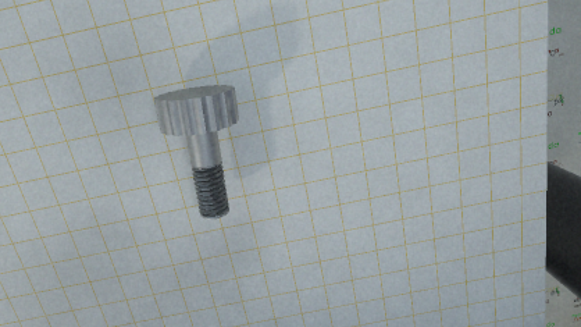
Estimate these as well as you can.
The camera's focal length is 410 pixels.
depth at the bolt at pixel <202, 146>: 238 mm
depth at pixel <499, 285>: 332 mm
depth at pixel <132, 82>: 254 mm
depth at pixel <360, 278>: 319 mm
depth at pixel <449, 187>: 300 mm
depth at pixel <0, 202>: 271 mm
